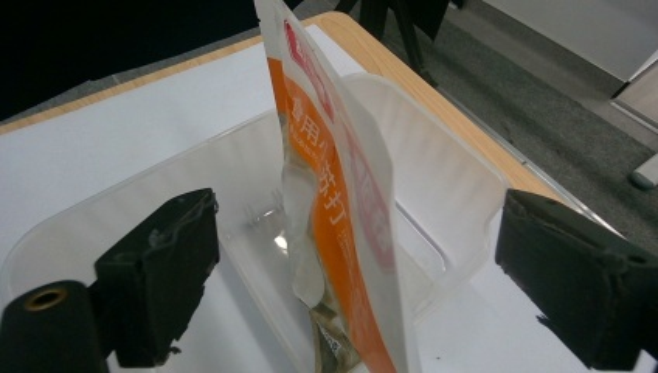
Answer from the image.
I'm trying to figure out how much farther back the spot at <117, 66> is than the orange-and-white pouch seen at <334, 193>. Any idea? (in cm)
90.1 cm
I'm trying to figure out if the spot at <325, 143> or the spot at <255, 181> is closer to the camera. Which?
the spot at <325, 143>
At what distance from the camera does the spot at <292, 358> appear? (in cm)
21.5 cm
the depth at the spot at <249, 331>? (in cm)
22.5 cm
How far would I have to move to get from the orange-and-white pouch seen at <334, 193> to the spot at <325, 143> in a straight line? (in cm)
2.5 cm
